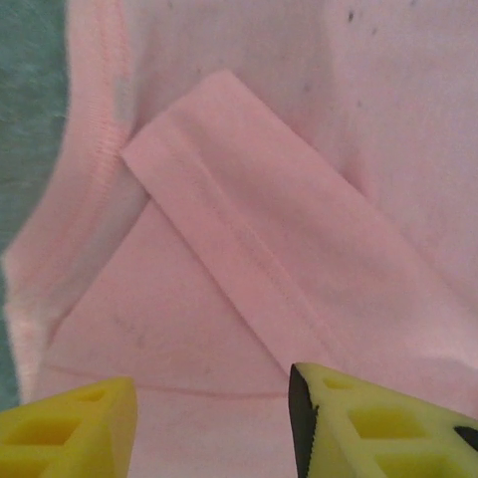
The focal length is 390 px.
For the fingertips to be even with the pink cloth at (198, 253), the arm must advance 70 millimeters.
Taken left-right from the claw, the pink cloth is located 5 millimeters to the left.
